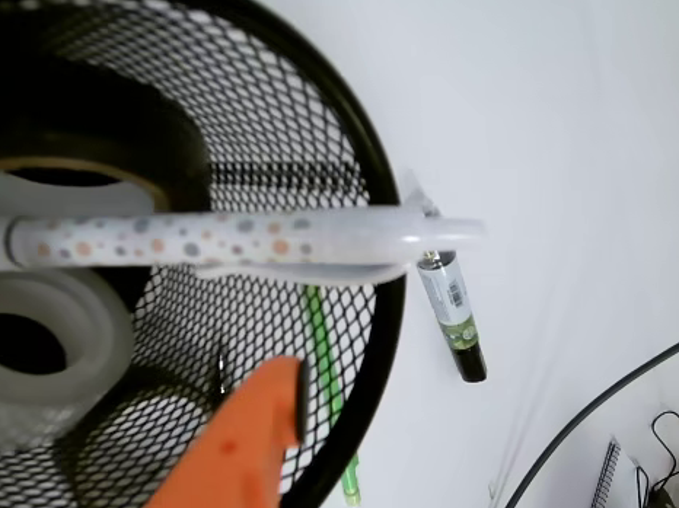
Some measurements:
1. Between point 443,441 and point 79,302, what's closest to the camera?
Point 79,302 is in front.
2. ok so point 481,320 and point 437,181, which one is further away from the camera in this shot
The more distant is point 481,320.
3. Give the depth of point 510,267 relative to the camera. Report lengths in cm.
I'd estimate 35.3 cm.
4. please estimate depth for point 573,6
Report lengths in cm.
37.4 cm or so.
